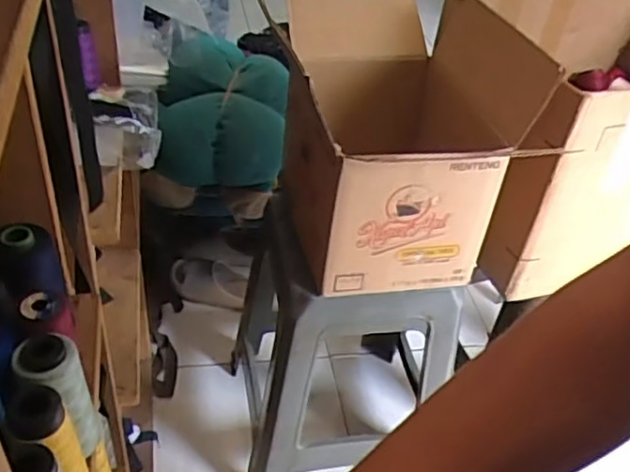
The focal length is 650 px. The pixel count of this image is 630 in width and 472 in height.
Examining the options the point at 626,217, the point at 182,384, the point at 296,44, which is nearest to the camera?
the point at 626,217

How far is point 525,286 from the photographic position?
95.3cm

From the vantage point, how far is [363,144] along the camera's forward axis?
107.8 cm

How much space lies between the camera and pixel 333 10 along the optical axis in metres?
0.924

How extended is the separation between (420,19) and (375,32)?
83 mm

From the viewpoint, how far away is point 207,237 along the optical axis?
59.65 inches

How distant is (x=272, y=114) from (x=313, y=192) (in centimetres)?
45.6

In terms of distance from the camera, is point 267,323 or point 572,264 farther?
point 267,323

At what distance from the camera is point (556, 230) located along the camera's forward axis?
2.923 ft

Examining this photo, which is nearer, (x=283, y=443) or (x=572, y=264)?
(x=572, y=264)

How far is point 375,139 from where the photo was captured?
1066 mm

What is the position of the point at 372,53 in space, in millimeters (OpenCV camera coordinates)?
(94, -298, 1070)

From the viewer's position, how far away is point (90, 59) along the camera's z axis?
0.863m

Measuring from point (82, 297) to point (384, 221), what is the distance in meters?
0.377

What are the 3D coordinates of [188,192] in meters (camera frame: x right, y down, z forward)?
(-0.256, -0.087, 1.316)

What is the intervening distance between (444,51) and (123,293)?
2.028ft

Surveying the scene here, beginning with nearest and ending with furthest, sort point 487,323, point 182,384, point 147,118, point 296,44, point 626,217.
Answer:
point 147,118 < point 626,217 < point 296,44 < point 182,384 < point 487,323

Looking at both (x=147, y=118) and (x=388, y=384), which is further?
(x=388, y=384)

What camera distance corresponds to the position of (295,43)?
3.252 feet

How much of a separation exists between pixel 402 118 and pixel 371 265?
0.941ft

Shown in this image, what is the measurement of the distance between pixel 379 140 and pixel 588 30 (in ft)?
1.301

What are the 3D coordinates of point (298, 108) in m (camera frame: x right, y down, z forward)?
(-0.023, -0.174, 0.891)

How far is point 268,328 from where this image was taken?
1347mm
